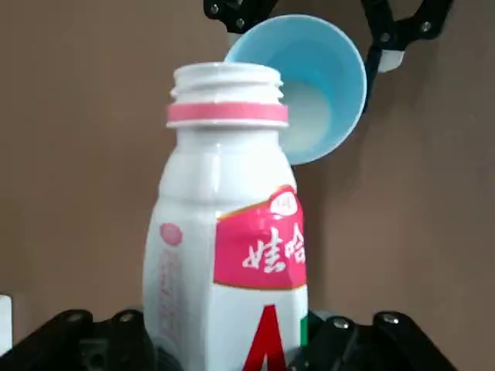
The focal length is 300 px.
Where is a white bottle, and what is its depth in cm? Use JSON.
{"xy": [226, 293], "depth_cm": 8.4}
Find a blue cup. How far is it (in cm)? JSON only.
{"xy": [319, 62], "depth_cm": 16.7}
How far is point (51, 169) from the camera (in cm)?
26.6
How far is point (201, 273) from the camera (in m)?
0.084
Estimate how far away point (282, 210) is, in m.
0.086
